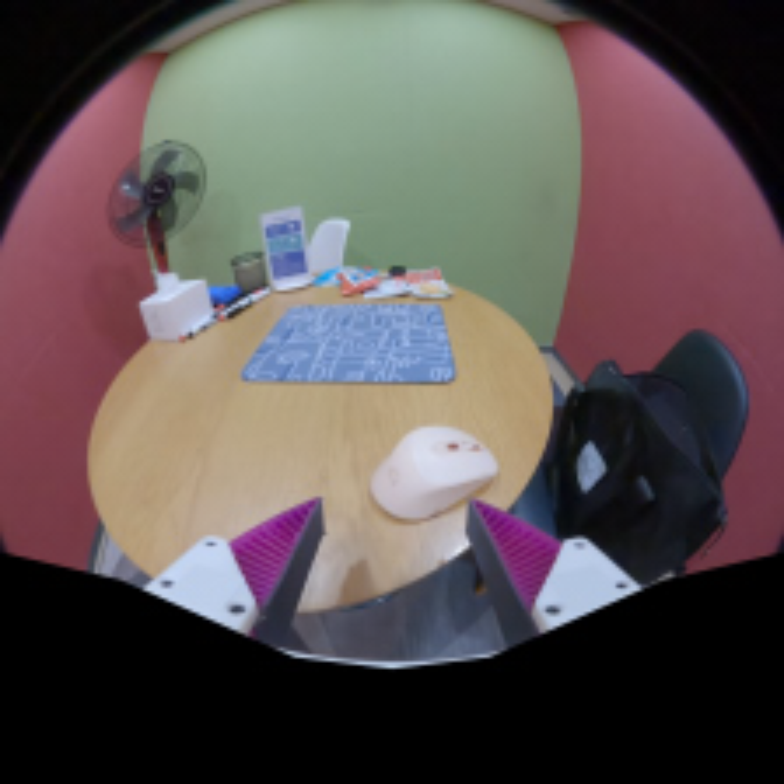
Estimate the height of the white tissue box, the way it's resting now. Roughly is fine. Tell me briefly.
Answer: The white tissue box rises 11 cm from the table.
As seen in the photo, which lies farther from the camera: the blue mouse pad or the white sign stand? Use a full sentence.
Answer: When the blue mouse pad and the white sign stand are compared by camera distance, the farther is the white sign stand.
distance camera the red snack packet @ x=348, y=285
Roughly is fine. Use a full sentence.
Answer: The red snack packet @ x=348, y=285 has a depth from the camera of 63 cm.
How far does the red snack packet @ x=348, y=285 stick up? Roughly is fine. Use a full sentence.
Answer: As it sits, the red snack packet @ x=348, y=285 is 2 cm tall.
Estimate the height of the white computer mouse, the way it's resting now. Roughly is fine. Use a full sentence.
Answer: As it sits, the white computer mouse is 4 cm tall.
